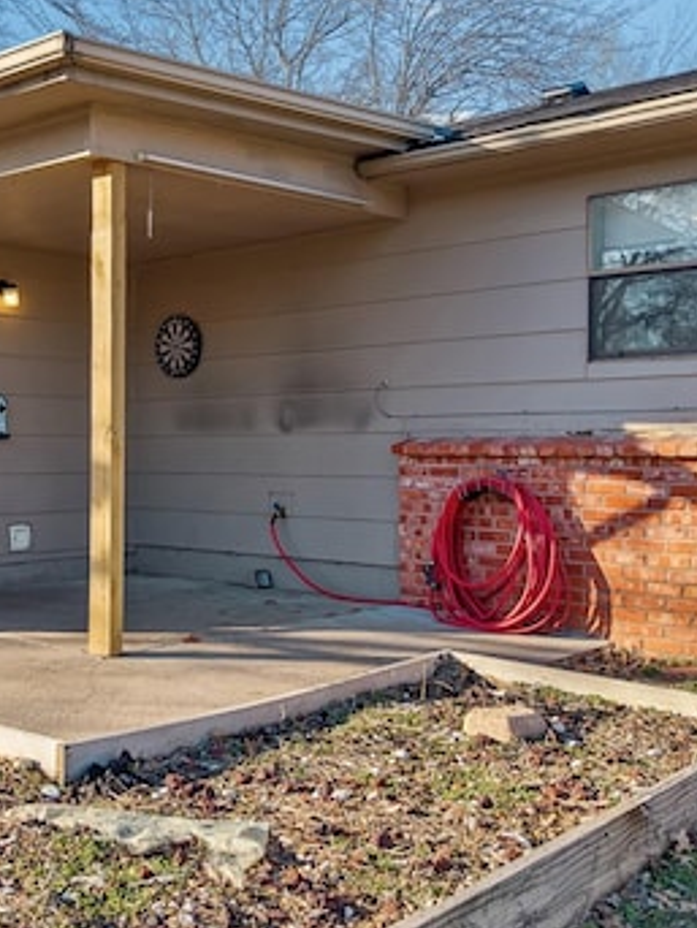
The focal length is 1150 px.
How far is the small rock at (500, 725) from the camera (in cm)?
402.3
